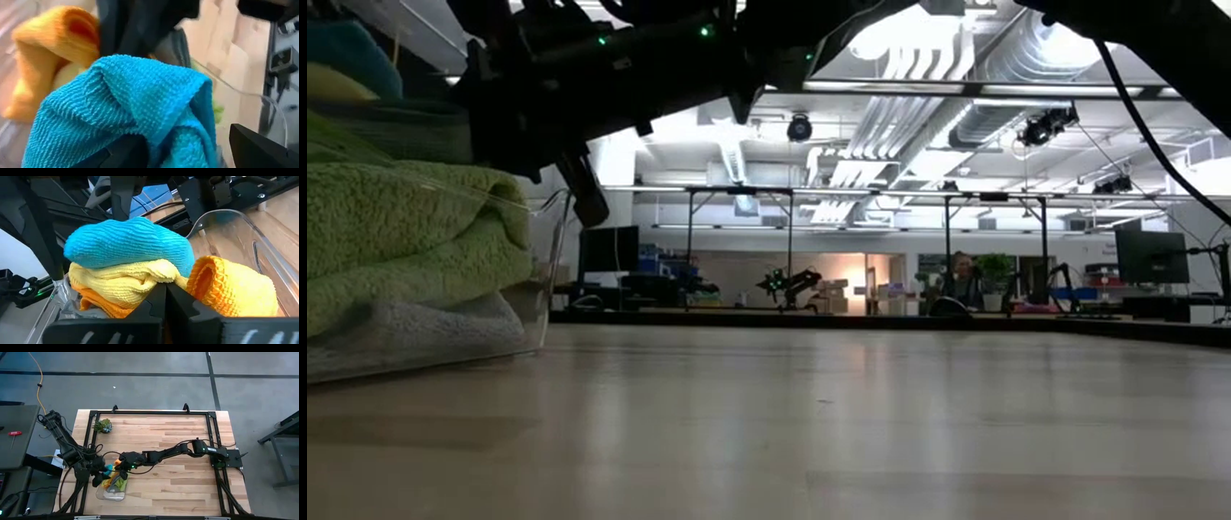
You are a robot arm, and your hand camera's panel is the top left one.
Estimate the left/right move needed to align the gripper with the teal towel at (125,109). 33 millimetres left
